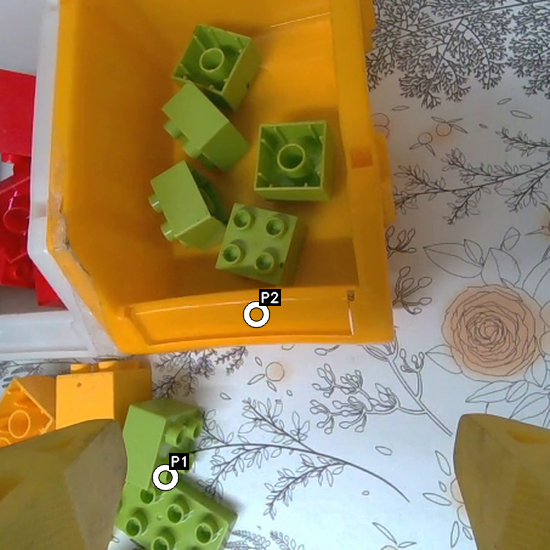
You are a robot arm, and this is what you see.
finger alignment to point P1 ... Left: 0.052 metres / down: 0.099 metres.
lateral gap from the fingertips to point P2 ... Left: 0.011 metres.
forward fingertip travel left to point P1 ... 0.075 metres.
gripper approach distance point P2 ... 0.090 metres.
